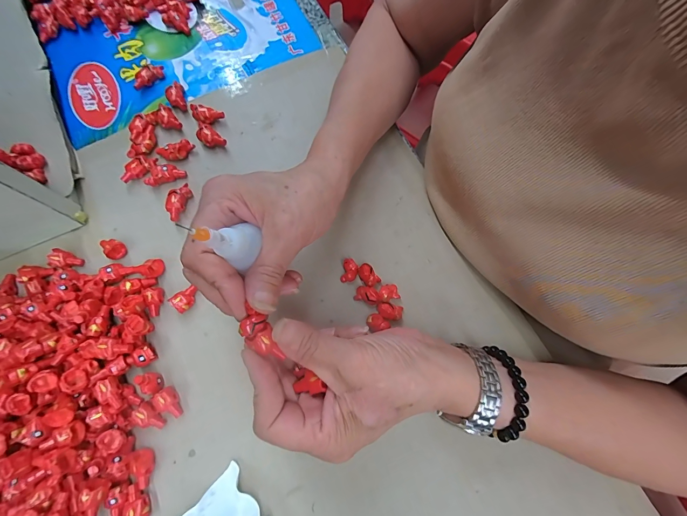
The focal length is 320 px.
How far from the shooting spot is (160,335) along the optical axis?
278 millimetres

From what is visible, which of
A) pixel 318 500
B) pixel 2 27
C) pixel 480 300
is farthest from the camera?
pixel 2 27

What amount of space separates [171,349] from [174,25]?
0.37 m

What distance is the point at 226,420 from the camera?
10.18 inches

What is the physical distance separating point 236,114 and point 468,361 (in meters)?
0.32

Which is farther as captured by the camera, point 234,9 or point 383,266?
point 234,9

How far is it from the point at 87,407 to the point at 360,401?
218 millimetres

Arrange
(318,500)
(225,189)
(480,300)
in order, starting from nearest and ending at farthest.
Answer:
(225,189)
(318,500)
(480,300)

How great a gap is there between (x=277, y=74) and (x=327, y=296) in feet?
0.84

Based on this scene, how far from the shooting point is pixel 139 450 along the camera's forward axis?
0.25 meters

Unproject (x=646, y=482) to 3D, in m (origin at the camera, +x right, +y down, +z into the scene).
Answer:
(0.203, 0.151, 0.215)

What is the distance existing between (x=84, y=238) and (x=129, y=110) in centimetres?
14.7

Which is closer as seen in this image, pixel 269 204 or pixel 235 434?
pixel 269 204

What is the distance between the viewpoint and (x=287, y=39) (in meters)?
0.37

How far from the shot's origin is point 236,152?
329 millimetres

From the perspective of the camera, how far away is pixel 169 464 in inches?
9.82

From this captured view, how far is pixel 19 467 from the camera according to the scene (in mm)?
217

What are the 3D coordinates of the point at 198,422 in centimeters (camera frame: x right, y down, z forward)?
(-11.6, 13.2, 25.8)

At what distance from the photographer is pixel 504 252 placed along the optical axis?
24.3 centimetres

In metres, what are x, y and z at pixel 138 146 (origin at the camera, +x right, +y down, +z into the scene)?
(-0.204, -0.111, 0.319)

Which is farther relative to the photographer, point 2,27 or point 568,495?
point 2,27

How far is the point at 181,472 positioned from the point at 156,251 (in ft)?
0.61

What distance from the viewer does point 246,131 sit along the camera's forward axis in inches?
13.19
